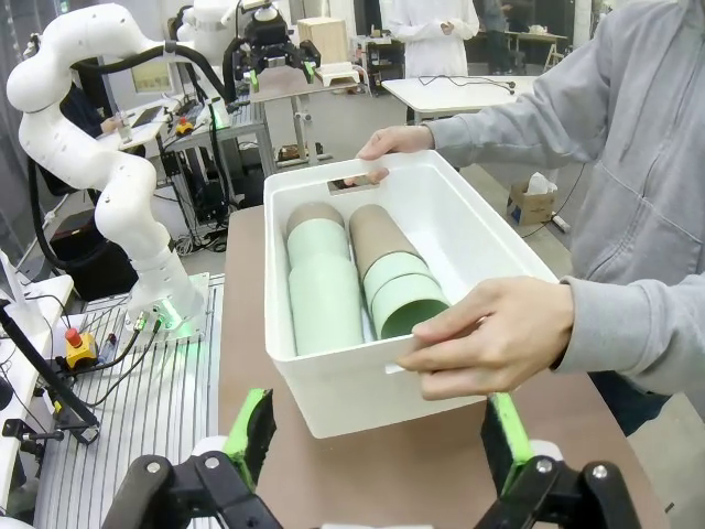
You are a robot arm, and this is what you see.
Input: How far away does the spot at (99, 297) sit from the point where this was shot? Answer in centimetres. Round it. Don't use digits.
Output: Two hundred nineteen centimetres
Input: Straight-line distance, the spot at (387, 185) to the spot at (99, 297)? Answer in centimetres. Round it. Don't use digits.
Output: Two hundred thirty-two centimetres
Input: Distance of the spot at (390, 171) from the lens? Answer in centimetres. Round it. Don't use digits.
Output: Sixty centimetres
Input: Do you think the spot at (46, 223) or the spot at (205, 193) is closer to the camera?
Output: The spot at (205, 193)
